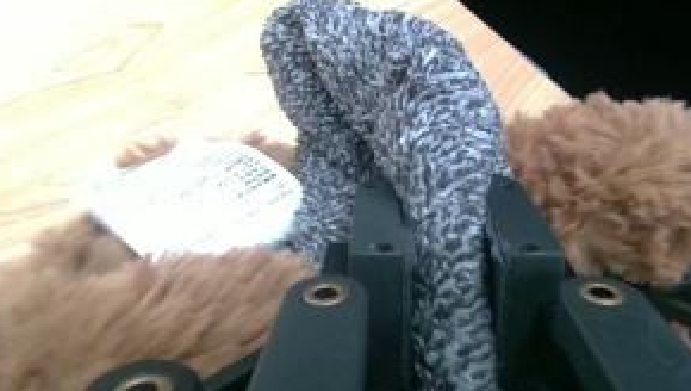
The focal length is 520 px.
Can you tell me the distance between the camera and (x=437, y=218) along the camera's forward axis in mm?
92

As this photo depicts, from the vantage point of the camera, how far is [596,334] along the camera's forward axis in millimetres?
63

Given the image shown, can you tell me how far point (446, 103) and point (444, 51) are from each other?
1.3 cm

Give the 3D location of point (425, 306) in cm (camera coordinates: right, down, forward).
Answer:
(1.4, 1.9, 8.8)

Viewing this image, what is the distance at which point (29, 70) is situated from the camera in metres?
0.252

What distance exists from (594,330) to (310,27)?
0.100 m

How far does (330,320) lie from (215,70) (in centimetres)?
24.5

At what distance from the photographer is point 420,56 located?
10.6cm

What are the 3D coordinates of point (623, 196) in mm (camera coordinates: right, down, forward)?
(77, 0, 135)

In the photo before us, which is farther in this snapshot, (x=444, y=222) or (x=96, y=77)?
(x=96, y=77)

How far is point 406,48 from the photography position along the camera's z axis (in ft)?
0.357

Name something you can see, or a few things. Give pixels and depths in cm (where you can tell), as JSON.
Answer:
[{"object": "white label", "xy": [194, 194]}, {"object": "grey knit garment", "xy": [399, 82], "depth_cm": 10.9}, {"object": "furry limb", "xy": [625, 177], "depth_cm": 13.6}]

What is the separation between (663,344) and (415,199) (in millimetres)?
48

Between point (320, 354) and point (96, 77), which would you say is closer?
point (320, 354)

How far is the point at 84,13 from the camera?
0.923 feet

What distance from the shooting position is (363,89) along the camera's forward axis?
11.9cm

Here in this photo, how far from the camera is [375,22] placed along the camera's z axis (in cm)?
11.9

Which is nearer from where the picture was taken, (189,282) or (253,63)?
(189,282)
